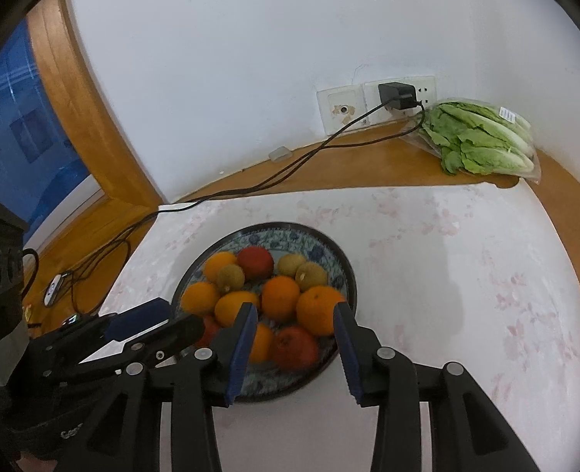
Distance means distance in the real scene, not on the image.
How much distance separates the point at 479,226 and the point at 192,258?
1.084 ft

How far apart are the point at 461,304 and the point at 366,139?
0.315 metres

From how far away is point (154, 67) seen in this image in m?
0.257

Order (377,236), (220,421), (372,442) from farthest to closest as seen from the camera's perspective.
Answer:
(377,236) → (220,421) → (372,442)

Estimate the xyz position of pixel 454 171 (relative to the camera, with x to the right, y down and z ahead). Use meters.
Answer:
(0.221, -0.091, 0.261)

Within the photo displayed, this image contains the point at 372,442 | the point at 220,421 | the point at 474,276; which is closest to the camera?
the point at 372,442

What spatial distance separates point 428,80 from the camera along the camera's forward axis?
1.138ft

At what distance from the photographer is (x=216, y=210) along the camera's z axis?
1.125 ft

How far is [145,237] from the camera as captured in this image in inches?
13.98

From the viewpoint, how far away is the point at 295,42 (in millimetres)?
290

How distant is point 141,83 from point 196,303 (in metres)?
0.347

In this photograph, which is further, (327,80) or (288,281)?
(327,80)

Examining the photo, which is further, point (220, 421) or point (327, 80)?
point (327, 80)

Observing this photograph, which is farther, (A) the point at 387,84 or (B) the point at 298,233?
(A) the point at 387,84

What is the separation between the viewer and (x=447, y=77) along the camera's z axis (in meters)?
0.342

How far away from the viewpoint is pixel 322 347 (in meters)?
0.149

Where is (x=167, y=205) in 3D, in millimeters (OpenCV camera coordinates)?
(-226, -58, 397)

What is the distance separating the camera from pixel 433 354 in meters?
0.133

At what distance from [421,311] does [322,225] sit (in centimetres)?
13.8

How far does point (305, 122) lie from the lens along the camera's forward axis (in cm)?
38.5

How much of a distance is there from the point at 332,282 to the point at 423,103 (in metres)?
0.426

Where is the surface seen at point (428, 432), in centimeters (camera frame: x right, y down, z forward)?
(9.0, 12.7, 9.5)

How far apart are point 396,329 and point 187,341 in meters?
0.146
